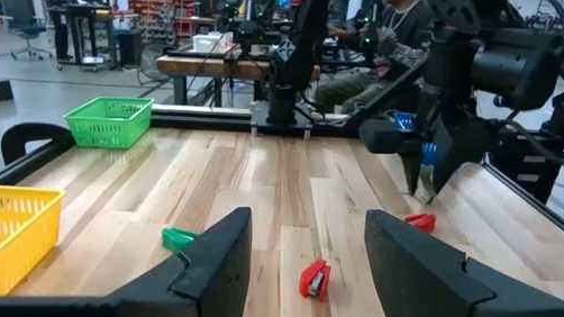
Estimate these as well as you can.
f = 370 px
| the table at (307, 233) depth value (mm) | 424 |
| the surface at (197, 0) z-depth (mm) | 3089 |
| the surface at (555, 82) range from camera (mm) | 363 |
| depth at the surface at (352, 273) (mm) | 361 |
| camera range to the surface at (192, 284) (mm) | 62 |
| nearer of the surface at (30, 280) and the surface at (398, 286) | surface at (398, 286) |
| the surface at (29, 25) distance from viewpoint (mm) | 4113 |
